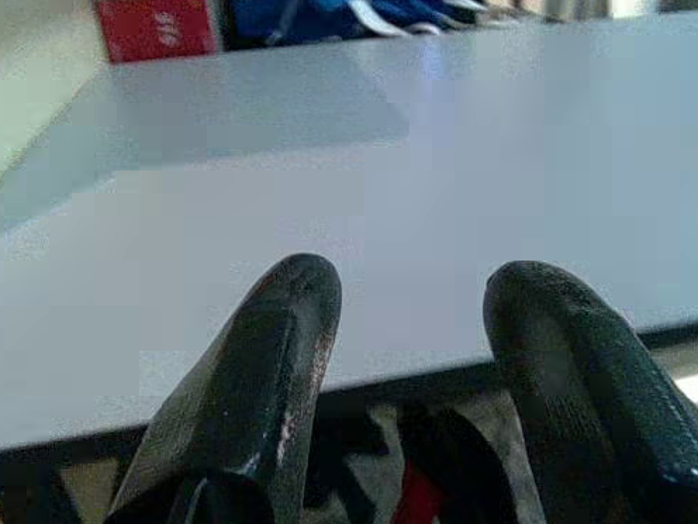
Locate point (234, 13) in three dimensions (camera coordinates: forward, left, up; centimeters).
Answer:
(95.0, 19.3, 41.9)

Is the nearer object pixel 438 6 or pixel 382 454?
pixel 382 454

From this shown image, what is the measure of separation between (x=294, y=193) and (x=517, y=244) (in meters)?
0.159

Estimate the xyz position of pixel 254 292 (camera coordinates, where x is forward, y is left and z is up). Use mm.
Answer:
(83, 14, -4)

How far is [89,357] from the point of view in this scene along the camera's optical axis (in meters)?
0.256

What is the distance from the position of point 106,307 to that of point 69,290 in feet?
0.105

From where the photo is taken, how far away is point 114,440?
0.222 meters

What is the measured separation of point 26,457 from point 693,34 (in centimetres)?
93.3

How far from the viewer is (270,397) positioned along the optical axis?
63mm

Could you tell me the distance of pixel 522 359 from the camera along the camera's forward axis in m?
0.088

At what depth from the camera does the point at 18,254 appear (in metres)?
0.346

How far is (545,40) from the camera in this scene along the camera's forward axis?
2.671 feet

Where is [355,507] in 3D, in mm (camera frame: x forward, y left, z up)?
(723, -8, -304)

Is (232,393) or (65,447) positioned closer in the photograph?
(232,393)

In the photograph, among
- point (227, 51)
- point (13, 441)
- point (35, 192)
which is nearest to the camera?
point (13, 441)

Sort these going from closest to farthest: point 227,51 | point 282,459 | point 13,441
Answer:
point 282,459
point 13,441
point 227,51

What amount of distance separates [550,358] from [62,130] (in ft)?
1.957

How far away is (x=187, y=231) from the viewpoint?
35.8 centimetres

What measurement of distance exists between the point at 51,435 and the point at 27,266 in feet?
0.487

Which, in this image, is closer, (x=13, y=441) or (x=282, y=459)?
(x=282, y=459)

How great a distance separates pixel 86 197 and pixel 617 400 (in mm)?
417

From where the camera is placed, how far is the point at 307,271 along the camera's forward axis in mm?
94

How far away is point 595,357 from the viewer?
67mm
